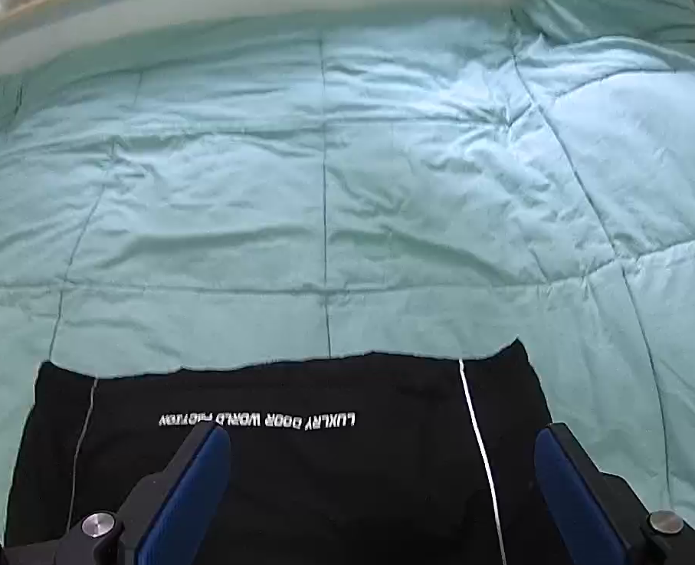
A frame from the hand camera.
[request] Point to the black folded garment.
[reply] (311, 519)
[request] green quilt visible?
[reply] yes
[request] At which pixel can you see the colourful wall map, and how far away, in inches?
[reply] I can't see the colourful wall map here.
